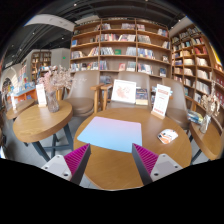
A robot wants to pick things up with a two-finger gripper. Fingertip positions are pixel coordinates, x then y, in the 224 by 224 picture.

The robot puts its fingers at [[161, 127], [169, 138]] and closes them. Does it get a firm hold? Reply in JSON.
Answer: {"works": false, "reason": "finger_hits_object"}

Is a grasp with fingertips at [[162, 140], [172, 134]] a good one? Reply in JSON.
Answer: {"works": false, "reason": "too_narrow"}

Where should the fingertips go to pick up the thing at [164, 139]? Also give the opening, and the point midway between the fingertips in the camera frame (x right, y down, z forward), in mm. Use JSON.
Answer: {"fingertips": [[159, 132], [168, 144]], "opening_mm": 89, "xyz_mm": [237, 121, 335]}

